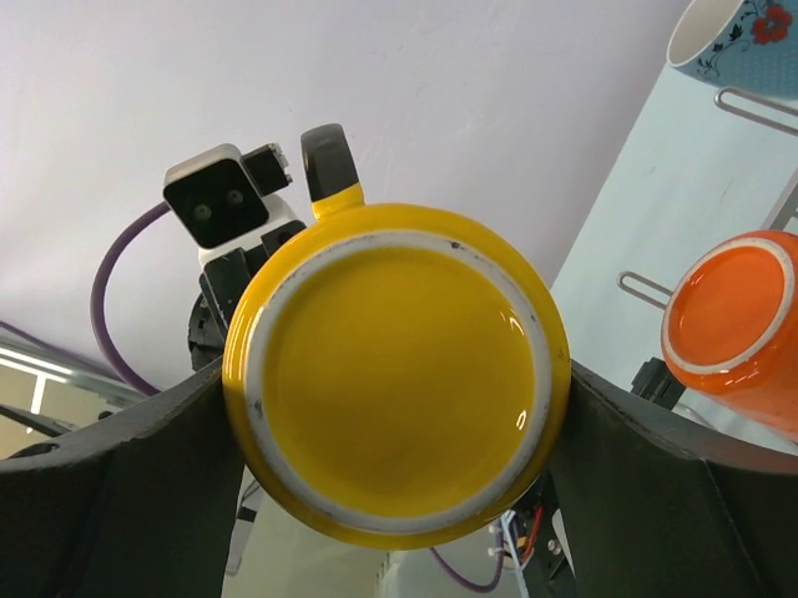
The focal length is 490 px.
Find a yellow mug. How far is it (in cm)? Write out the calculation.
Position in the image: (397, 361)
Edges: (334, 537), (456, 215)
Span in pixels = √((456 - 334)² + (537 - 215)²) = 344 px
Actual span ≈ 7.9 cm
Distance = focal length × actual span / span in pixels = 490 × 7.9 / 344 = 11.3 cm
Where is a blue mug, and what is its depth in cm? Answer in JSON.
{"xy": [727, 42], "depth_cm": 35.5}
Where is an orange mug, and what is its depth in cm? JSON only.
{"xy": [730, 320], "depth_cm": 22.2}
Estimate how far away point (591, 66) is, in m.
0.697
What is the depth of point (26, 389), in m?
0.808
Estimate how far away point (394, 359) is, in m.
0.109
